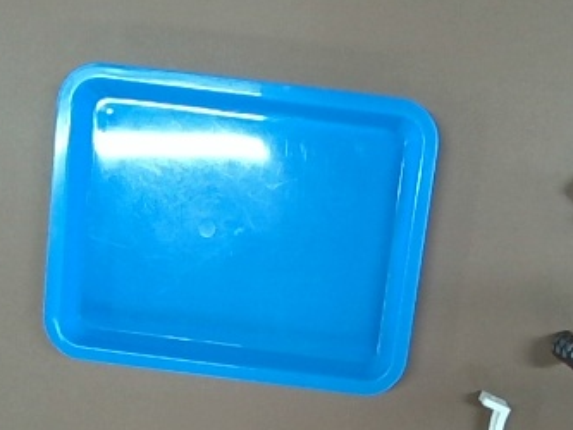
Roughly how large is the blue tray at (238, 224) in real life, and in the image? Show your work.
Physical size ≈ 32.8 cm
Edge pixels: (52, 206), (419, 251)
Apparent size = √((419 − 52)² + (251 − 206)²) = 370 px
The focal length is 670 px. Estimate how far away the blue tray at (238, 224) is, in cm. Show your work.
Depth = focal length × physical size / apparent size = 670 × 32.8 / 370 = 59.4 cm
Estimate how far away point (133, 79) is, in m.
0.57
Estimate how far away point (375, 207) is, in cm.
60.9
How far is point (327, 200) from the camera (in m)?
0.61
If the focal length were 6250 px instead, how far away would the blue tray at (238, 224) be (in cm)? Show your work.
Depth = focal length × physical size / apparent size = 6250 × 32.8 / 370 = 554.1 cm
